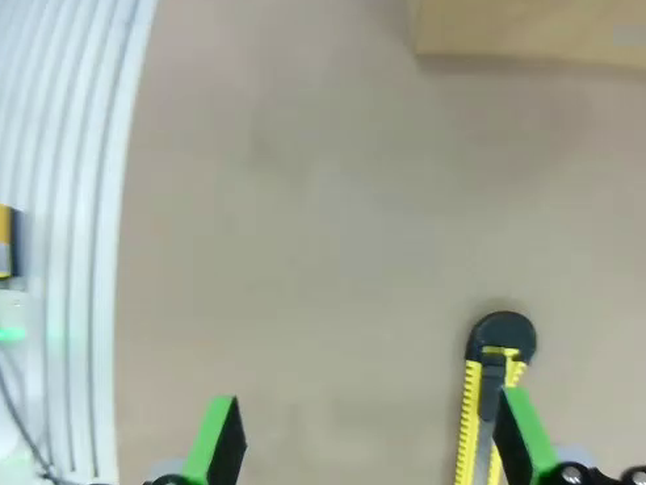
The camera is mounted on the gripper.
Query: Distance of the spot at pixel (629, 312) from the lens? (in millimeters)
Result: 236
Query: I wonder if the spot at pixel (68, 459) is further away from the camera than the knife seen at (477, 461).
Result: yes
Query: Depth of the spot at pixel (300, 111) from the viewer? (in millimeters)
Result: 274
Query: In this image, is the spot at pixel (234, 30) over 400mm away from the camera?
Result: no
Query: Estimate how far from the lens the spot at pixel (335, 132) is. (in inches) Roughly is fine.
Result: 11
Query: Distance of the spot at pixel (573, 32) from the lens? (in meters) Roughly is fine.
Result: 0.23
